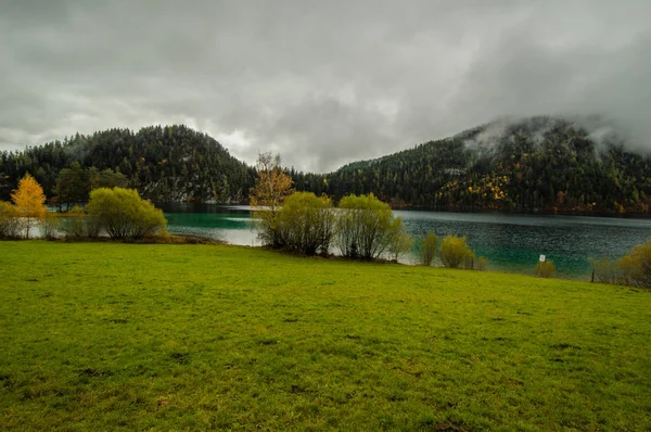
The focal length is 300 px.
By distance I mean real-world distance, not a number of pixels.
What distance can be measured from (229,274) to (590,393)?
21.6m

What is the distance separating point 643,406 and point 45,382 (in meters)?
16.2

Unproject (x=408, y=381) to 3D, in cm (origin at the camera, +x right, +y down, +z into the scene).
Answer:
(244, 487, 896)

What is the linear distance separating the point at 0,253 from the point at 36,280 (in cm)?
1615

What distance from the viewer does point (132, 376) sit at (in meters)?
8.84

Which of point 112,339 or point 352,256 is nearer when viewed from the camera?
point 112,339

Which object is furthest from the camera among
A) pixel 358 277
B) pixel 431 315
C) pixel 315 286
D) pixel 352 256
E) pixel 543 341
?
pixel 352 256

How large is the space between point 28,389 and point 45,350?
2.63 m

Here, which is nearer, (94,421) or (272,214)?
(94,421)

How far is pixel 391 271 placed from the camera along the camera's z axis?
30.4 m

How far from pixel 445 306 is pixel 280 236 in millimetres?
29235

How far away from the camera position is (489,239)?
7988 centimetres

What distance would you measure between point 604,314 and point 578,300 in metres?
3.75

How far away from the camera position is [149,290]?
1795cm

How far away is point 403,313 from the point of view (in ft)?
51.3

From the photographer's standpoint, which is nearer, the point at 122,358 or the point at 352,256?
the point at 122,358

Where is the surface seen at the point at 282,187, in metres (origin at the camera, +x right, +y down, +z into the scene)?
(-6.34, -4.25, 44.97)

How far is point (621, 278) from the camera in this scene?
36.5m

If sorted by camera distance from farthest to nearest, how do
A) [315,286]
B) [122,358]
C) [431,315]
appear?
[315,286] > [431,315] > [122,358]

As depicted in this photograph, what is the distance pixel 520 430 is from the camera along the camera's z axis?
7.06 metres

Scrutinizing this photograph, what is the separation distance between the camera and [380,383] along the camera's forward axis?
29.0 ft

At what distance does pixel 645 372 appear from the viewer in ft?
32.9

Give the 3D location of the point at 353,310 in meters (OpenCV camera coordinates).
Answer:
(1.43, 4.92, 15.77)
